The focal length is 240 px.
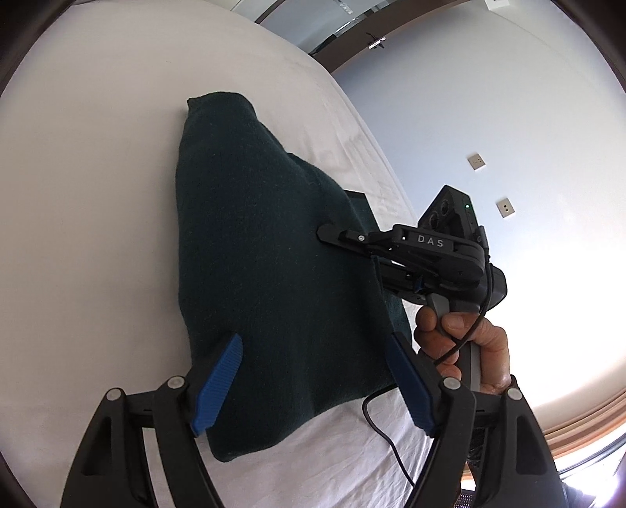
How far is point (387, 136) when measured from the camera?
1452mm

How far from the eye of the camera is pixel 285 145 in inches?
12.39

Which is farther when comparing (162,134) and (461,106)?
(461,106)

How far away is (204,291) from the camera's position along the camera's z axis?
0.425ft

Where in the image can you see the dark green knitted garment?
[273,250]

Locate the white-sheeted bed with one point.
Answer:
(85, 219)

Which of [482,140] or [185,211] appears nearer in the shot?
[185,211]

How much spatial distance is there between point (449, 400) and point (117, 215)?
0.221 meters

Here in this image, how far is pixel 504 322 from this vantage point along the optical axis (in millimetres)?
1033

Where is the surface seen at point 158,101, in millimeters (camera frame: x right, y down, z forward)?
(-176, -192, 181)

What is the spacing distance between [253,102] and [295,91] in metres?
0.229

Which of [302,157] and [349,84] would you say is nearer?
[302,157]

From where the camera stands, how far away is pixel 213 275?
5.26 inches

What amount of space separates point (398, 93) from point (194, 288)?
74.29 inches

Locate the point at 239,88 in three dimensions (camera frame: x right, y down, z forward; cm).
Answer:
(-12.1, -29.8, 30.2)

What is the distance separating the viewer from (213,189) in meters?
0.148

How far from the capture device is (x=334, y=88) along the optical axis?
771 millimetres

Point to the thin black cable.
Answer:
(375, 427)

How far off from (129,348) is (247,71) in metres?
0.506

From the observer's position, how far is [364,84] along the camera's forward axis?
4.864 feet
